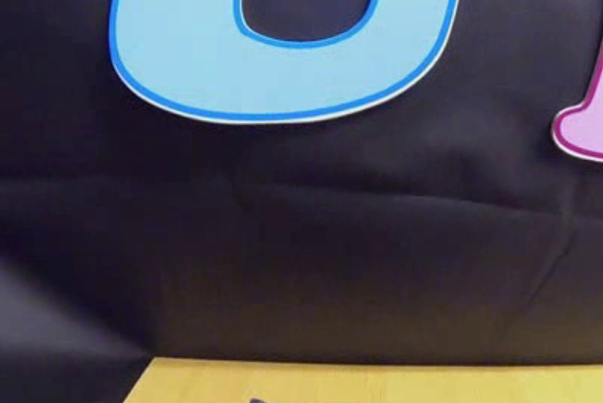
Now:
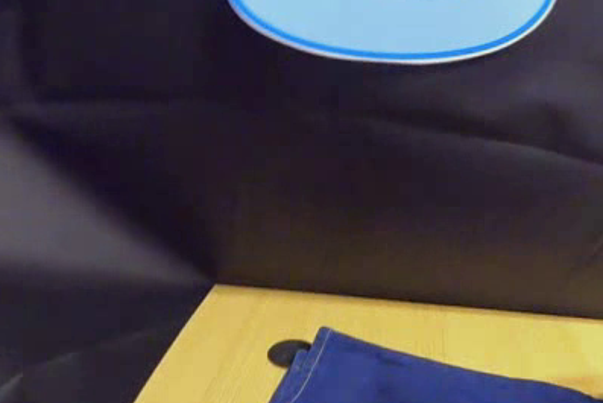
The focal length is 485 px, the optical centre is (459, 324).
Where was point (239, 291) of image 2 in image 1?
[176, 363]
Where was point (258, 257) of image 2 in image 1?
[192, 328]
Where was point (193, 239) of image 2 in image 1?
[125, 312]
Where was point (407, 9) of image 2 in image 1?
[293, 64]
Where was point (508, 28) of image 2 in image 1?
[401, 72]
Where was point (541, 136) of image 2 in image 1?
[451, 184]
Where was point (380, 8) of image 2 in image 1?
[265, 66]
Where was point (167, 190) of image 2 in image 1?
[91, 266]
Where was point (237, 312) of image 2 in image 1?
[174, 385]
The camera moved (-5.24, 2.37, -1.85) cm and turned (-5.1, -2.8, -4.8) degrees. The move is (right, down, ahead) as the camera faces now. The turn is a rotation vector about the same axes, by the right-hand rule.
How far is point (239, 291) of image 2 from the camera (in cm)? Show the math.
In image 1: (176, 363)
Lens distortion: too large to triangulate
Depth ≈ 58.5 cm
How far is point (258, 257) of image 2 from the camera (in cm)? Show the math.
In image 1: (192, 328)
Lens distortion: too large to triangulate
Depth ≈ 53.6 cm
